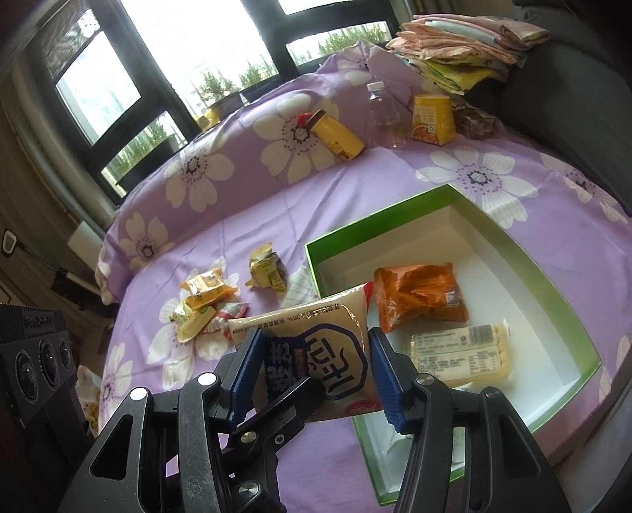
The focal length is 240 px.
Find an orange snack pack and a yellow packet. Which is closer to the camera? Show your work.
Orange snack pack: at (409, 293), depth ≈ 23.4 cm
Yellow packet: at (266, 268), depth ≈ 34.1 cm
Comparison: 23.4 < 34.1
Closer to the camera: orange snack pack
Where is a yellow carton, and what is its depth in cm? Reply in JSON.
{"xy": [433, 120], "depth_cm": 41.7}
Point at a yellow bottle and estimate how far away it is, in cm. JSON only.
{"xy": [332, 132], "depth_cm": 49.9}
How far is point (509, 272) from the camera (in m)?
0.20
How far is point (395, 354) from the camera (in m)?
0.09
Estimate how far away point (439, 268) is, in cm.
23.4
